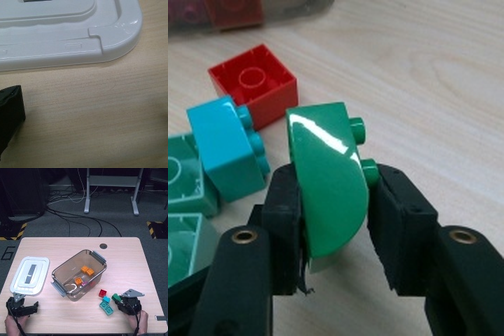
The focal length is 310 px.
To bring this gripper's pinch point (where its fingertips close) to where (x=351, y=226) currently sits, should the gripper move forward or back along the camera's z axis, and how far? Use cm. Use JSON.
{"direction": "back", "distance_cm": 3.0}

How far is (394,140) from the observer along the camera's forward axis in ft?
0.510

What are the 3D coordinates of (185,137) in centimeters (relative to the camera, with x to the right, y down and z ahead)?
(-6.4, -1.3, 12.4)

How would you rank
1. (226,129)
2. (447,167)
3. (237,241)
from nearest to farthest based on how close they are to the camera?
(237,241) < (226,129) < (447,167)

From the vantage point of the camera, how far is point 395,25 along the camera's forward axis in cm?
19.9

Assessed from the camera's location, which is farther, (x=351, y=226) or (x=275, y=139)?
(x=275, y=139)

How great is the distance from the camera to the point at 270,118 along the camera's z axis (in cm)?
14.9

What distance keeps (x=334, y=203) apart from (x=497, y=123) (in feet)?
0.397

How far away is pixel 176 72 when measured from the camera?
171 mm

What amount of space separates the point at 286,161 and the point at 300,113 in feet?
0.195

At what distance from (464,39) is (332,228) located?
0.169m

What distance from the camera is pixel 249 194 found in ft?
0.441

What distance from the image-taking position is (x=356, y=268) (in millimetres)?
124

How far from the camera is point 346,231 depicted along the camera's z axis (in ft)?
0.270

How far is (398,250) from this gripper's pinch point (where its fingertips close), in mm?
43

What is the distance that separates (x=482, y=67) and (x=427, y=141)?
0.217ft

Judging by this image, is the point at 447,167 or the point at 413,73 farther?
the point at 413,73

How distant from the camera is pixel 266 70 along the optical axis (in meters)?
0.157

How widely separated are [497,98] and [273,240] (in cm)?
15.4

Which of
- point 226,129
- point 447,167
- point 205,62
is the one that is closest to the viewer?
point 226,129

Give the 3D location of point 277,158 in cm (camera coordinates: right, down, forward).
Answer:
(-2.8, -0.4, 14.6)

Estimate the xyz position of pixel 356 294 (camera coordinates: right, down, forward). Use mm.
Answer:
(8, 49, 119)

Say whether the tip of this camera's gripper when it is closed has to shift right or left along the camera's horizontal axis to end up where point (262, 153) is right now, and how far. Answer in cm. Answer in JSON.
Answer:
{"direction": "left", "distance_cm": 2.9}

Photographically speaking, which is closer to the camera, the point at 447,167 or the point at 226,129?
the point at 226,129

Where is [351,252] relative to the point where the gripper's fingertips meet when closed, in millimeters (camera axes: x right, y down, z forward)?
(7, 29, 14)

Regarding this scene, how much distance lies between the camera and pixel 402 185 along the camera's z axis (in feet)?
0.283

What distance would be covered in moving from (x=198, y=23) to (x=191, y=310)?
0.569 feet
